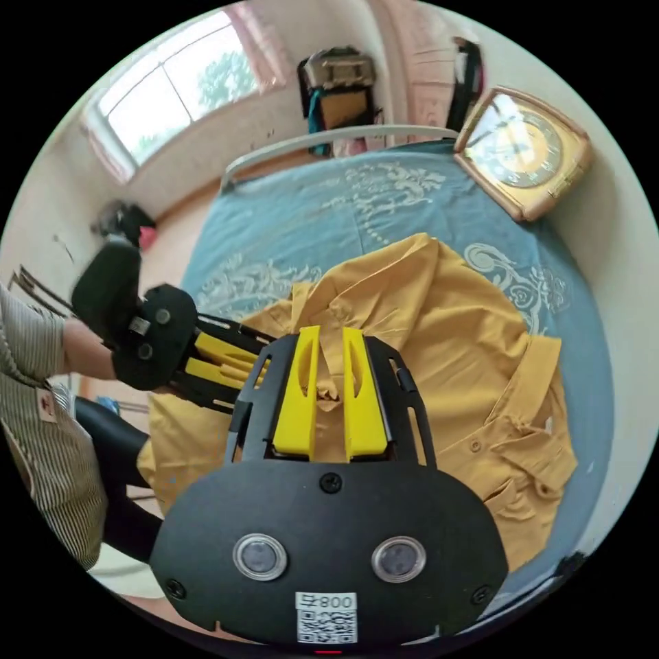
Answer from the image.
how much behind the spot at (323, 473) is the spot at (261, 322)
Around 23.5 cm, I think.
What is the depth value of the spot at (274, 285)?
It's about 32.0 cm away.
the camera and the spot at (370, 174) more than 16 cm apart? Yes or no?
yes
